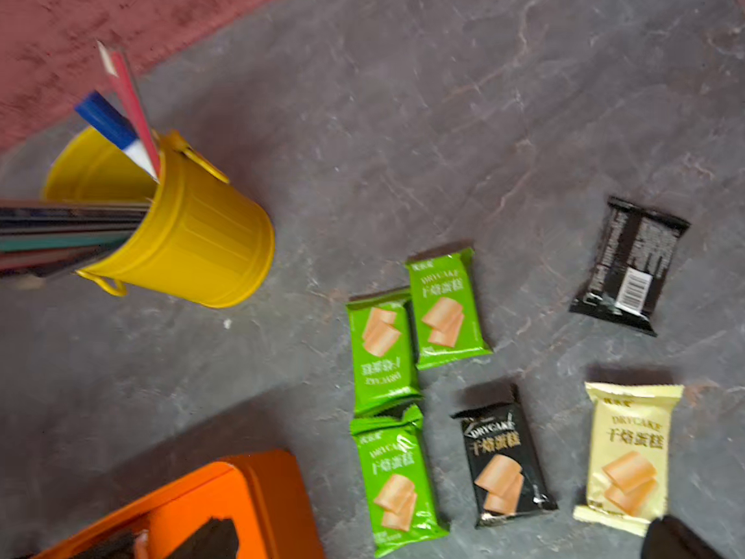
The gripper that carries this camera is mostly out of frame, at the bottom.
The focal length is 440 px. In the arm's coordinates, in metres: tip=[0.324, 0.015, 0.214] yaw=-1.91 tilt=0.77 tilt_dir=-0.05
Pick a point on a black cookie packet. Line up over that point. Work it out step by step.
Black cookie packet: at (620, 291)
Spot straight below the gripper: (515, 468)
Gap right in the image ≈ 0.071 m
Gap up in the image ≈ 0.102 m
Image right, in the arm's axes = (cos(yaw), sin(yaw)) = (cos(-1.91), sin(-1.91)) = (-0.333, -0.943)
Image up, in the arm's axes = (-sin(yaw), cos(yaw)) = (0.943, -0.333)
Move = gap right * image right + gap up * image up = 0.071 * (-0.333, -0.943) + 0.102 * (0.943, -0.333) = (0.073, -0.101) m
Target = tip + move = (0.324, 0.015) + (0.073, -0.101) = (0.397, -0.086) m
Distance to move = sqrt(0.073^2 + (-0.101)^2) = 0.125 m
Lined up to begin with (within 0.02 m)? 0.125 >= 0.02, so no
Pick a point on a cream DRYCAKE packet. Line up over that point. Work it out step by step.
Cream DRYCAKE packet: at (625, 498)
Spot straight below the gripper: (515, 468)
Gap right in the image ≈ 0.063 m
Gap up in the image ≈ -0.015 m
Image right, in the arm's axes = (cos(yaw), sin(yaw)) = (cos(-1.91), sin(-1.91)) = (-0.333, -0.943)
Image up, in the arm's axes = (-sin(yaw), cos(yaw)) = (0.943, -0.333)
Move = gap right * image right + gap up * image up = 0.063 * (-0.333, -0.943) + (-0.015) * (0.943, -0.333) = (-0.035, -0.054) m
Target = tip + move = (0.324, 0.015) + (-0.035, -0.054) = (0.289, -0.039) m
Distance to move = sqrt((-0.035)^2 + (-0.054)^2) = 0.064 m
Lined up to begin with (within 0.02 m)? 0.064 >= 0.02, so no
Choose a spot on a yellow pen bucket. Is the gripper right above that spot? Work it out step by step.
Yellow pen bucket: at (196, 252)
Spot straight below the gripper: (515, 468)
Gap right in the image ≈ -0.201 m
Gap up in the image ≈ 0.126 m
Image right, in the arm's axes = (cos(yaw), sin(yaw)) = (cos(-1.91), sin(-1.91)) = (-0.333, -0.943)
Image up, in the arm's axes = (-sin(yaw), cos(yaw)) = (0.943, -0.333)
Move = gap right * image right + gap up * image up = -0.201 * (-0.333, -0.943) + 0.126 * (0.943, -0.333) = (0.186, 0.148) m
Target = tip + move = (0.324, 0.015) + (0.186, 0.148) = (0.510, 0.163) m
Distance to move = sqrt(0.186^2 + 0.148^2) = 0.238 m
Lined up (within 0.02 m)? 0.238 >= 0.02, so no
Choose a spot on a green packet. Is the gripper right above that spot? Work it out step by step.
Green packet: at (396, 482)
Spot straight below the gripper: (515, 468)
Gap right in the image ≈ -0.078 m
Gap up in the image ≈ -0.011 m
Image right, in the arm's axes = (cos(yaw), sin(yaw)) = (cos(-1.91), sin(-1.91)) = (-0.333, -0.943)
Image up, in the arm's axes = (-sin(yaw), cos(yaw)) = (0.943, -0.333)
Move = gap right * image right + gap up * image up = -0.078 * (-0.333, -0.943) + (-0.011) * (0.943, -0.333) = (0.016, 0.077) m
Target = tip + move = (0.324, 0.015) + (0.016, 0.077) = (0.340, 0.092) m
Distance to move = sqrt(0.016^2 + 0.077^2) = 0.079 m
Lined up (within 0.02 m)? 0.079 >= 0.02, so no
